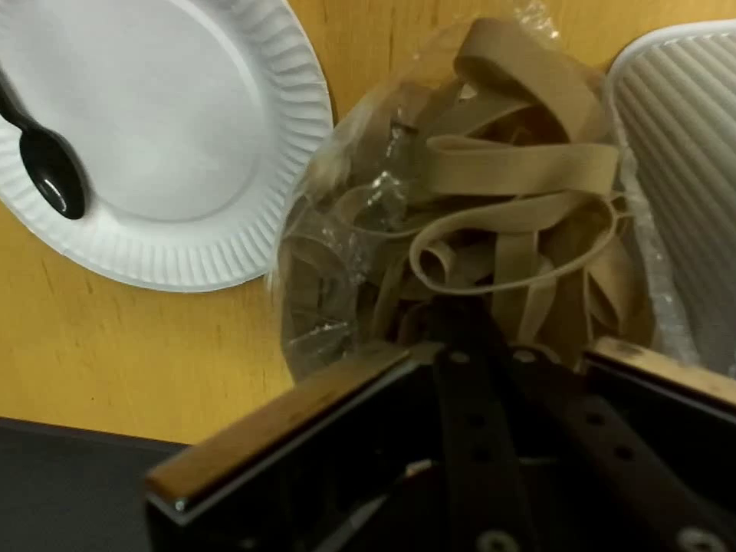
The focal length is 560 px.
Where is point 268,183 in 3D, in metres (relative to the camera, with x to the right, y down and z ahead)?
(-0.056, -0.052, 0.314)

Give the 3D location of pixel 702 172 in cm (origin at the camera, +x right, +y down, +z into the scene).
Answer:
(10.1, -3.1, 17.0)

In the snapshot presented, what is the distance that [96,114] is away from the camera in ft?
1.02

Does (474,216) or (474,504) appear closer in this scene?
(474,504)

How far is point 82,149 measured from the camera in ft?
1.07

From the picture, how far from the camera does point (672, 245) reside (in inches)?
7.33

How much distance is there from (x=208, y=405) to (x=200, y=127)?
0.756 ft

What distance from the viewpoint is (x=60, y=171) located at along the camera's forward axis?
32.5cm

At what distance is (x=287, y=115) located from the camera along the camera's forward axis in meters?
0.29

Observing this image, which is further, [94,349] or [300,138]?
[94,349]

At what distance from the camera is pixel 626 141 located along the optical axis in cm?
23.3

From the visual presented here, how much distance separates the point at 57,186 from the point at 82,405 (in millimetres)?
221

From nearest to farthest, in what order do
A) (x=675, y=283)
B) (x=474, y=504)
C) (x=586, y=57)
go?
(x=474, y=504) < (x=675, y=283) < (x=586, y=57)

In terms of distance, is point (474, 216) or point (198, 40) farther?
point (198, 40)

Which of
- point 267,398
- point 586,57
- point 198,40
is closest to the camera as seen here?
point 586,57

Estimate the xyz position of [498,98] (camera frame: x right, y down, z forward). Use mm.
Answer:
(35, -48, 153)

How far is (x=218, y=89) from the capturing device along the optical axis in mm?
291

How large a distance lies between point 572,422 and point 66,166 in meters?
0.32

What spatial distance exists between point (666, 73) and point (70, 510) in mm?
521

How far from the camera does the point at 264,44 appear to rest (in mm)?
268

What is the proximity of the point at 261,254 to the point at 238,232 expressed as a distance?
0.064ft

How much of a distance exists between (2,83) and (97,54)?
6.4 centimetres

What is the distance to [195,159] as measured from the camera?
1.039ft
